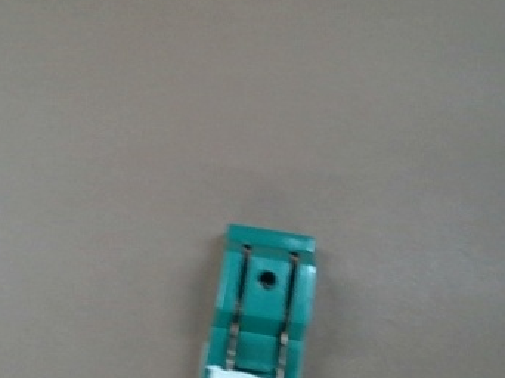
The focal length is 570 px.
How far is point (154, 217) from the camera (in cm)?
31.0
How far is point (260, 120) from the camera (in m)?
0.321
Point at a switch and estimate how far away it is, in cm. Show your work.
Position in the image: (256, 356)
Edge pixels: (204, 354), (300, 370)
Size in the image = sqrt((300 - 204)^2 + (370 - 354)^2) = 97 px
Physical size: about 4.4 cm
Distance = focal length * physical size / size in the image = 570 * 4.4 / 97 = 25.9 cm
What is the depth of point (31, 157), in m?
0.318
